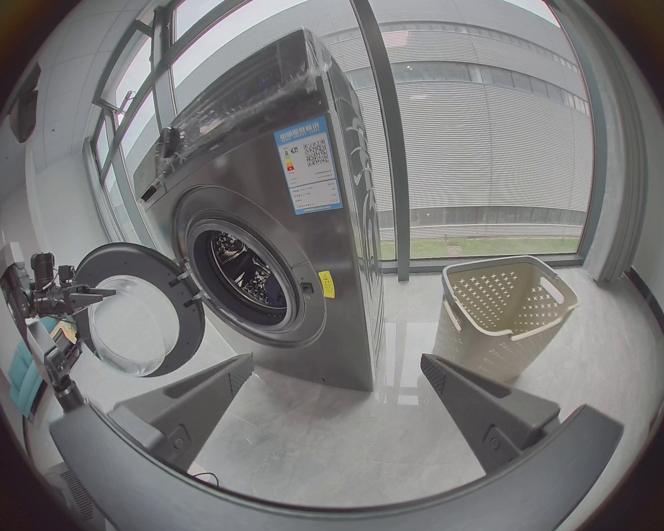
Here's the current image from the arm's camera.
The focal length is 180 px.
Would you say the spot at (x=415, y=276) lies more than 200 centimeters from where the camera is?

nope

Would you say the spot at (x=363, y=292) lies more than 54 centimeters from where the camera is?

nope

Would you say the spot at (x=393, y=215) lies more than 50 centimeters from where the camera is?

yep

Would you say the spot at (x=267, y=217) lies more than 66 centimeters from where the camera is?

nope

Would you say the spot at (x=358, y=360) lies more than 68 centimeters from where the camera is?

nope

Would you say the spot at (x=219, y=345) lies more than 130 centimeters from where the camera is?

nope

